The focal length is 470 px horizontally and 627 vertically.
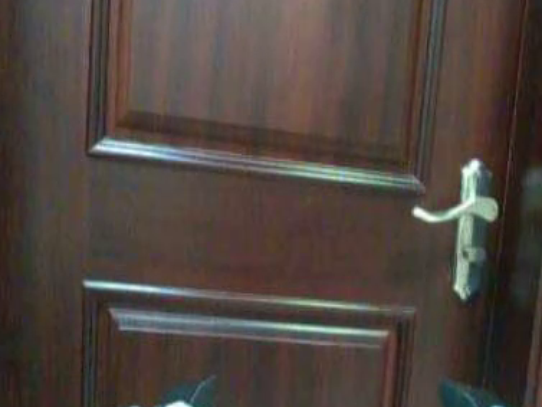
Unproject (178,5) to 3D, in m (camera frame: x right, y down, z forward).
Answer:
(-0.116, -0.190, 0.622)

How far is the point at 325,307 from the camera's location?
658mm

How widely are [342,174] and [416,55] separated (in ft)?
0.519

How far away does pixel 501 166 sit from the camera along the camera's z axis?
2.130ft

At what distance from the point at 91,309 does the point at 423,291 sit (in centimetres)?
46.1

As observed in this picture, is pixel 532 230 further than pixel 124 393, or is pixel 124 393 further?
pixel 124 393

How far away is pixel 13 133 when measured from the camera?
0.620 metres

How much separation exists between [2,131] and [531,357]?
2.306 feet

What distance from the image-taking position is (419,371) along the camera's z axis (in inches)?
26.47

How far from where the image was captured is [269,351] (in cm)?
66.0

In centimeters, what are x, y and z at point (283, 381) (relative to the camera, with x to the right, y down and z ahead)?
(1.9, 19.1, 66.4)

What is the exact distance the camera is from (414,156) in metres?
0.650

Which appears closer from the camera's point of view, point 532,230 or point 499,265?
point 532,230

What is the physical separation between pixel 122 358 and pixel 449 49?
0.550 m

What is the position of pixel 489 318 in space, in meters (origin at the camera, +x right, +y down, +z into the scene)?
(0.317, 0.125, 0.654)

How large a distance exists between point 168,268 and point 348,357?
0.269 metres

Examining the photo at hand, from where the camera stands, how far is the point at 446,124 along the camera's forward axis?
649 millimetres

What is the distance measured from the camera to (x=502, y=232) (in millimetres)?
644

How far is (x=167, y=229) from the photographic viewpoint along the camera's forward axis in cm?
64.1

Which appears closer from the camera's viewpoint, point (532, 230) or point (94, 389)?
point (532, 230)

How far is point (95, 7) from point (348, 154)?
0.353m
